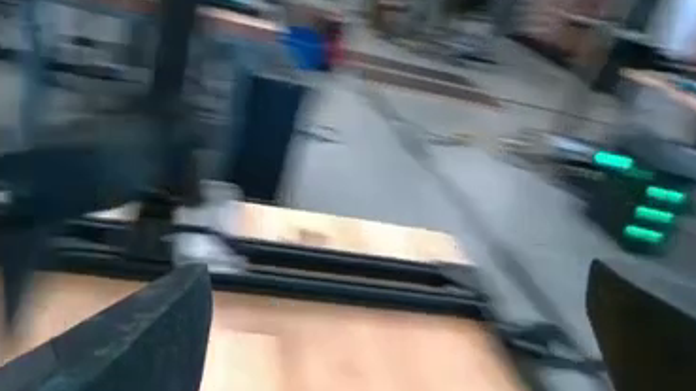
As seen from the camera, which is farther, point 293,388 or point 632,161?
point 632,161

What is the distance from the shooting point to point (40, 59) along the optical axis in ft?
5.80

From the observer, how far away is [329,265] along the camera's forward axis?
2.216ft

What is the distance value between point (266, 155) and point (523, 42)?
11.664ft

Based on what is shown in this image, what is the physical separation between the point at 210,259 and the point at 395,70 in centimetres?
455.2

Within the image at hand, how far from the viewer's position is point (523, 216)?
129.02 inches

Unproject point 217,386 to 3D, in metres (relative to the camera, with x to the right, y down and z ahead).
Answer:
(-0.105, 0.153, 0.490)

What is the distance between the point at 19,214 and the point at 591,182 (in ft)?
12.26

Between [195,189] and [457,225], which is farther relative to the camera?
[457,225]

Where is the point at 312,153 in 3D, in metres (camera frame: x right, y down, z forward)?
(-0.192, -0.221, 3.235)

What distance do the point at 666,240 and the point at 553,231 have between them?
67.7 centimetres

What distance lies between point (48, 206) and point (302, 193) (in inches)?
99.98

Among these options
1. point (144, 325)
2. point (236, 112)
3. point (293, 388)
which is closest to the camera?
point (144, 325)

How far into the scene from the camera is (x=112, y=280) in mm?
571

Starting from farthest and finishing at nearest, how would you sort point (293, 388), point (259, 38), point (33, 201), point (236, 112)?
point (236, 112) → point (259, 38) → point (293, 388) → point (33, 201)

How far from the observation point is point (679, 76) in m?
3.44

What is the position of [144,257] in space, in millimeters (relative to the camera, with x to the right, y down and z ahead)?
(-195, 59, 579)

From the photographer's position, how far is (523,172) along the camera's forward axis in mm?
3918

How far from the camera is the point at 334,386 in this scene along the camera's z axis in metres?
0.53

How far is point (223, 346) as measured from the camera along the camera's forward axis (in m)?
0.53

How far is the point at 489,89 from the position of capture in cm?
520.8

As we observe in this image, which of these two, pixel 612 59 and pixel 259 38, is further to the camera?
pixel 612 59

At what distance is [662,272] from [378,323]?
9.663 ft
